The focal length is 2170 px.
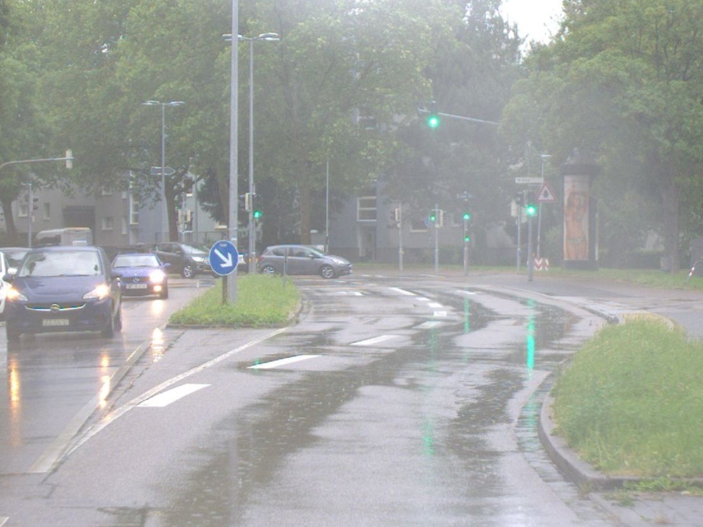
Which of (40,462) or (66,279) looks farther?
(66,279)

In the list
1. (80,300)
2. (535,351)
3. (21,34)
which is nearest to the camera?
(80,300)

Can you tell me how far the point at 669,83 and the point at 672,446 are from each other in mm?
57979

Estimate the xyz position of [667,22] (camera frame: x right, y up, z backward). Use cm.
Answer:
(1071, 812, -7391)

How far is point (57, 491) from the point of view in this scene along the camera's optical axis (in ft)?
42.6

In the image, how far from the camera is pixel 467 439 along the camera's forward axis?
16909 millimetres

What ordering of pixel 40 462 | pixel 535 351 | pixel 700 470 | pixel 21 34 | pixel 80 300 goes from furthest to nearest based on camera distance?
pixel 535 351
pixel 21 34
pixel 80 300
pixel 40 462
pixel 700 470

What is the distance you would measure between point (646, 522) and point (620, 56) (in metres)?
60.5

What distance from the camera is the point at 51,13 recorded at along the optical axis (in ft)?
197

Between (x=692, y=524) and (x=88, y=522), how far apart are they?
10.7 ft

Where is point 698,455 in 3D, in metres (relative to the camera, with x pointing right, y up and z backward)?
(2.18, -1.20, -13.72)

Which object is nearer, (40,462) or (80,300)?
(40,462)

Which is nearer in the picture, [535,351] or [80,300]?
[80,300]

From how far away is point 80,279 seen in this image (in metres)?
34.5

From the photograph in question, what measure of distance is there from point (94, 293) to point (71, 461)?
1961 centimetres

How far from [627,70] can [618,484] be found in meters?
57.3

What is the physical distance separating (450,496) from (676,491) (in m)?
1.35

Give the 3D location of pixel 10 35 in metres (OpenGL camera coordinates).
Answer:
(-9.44, 6.26, -60.01)

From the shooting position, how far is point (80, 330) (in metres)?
34.1

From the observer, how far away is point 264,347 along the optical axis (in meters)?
30.0

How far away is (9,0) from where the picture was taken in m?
58.8

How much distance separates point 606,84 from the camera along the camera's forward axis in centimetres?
7173

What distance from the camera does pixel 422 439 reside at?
17.0m
